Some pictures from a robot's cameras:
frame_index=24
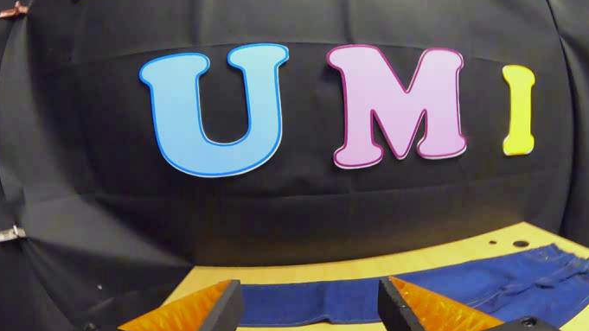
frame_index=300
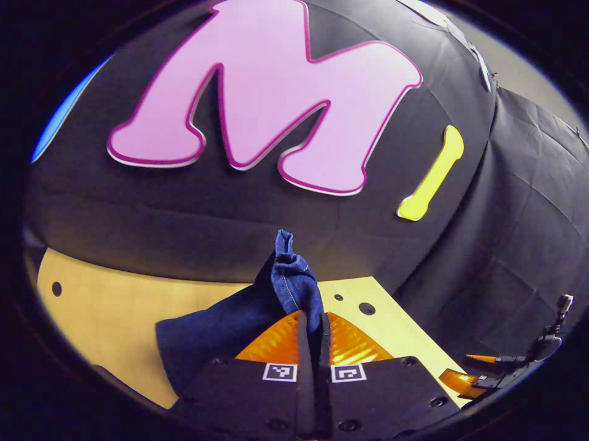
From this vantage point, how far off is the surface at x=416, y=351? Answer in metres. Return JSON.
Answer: {"answer_m": 0.336}
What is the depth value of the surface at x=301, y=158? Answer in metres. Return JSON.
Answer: {"answer_m": 0.227}
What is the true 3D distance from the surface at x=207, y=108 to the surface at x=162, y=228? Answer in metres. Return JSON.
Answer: {"answer_m": 0.200}
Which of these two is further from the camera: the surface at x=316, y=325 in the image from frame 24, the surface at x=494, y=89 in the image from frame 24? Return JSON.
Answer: {"answer": "surface at x=494, y=89 in the image from frame 24"}
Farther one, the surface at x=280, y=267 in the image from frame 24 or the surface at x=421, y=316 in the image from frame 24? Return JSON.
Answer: {"answer": "surface at x=280, y=267 in the image from frame 24"}
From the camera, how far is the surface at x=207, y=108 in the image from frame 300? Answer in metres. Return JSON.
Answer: {"answer_m": 0.151}
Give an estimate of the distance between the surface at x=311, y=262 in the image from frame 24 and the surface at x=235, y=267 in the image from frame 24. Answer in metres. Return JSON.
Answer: {"answer_m": 0.212}
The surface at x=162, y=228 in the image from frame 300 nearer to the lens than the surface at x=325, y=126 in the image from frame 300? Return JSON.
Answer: {"answer": false}
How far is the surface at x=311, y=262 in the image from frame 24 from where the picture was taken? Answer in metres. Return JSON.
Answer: {"answer_m": 0.709}
